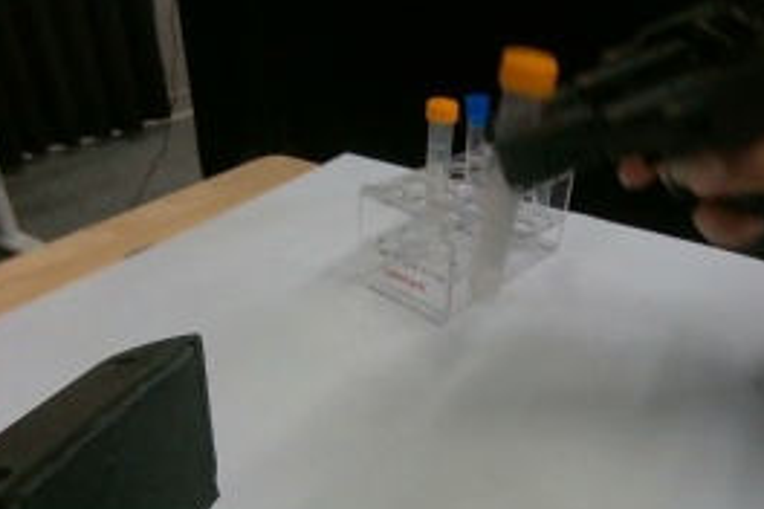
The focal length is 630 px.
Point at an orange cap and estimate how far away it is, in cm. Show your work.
Location: (531, 65)
Endpoints: (502, 72), (557, 72)
Span in pixels = 557 - 502 = 55 px
Actual span ~ 2.1 cm
Distance = focal length * actual span / span in pixels = 630 * 2.1 / 55 = 24.1 cm
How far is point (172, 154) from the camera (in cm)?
227.0
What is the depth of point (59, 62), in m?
2.050
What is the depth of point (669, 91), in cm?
24.0
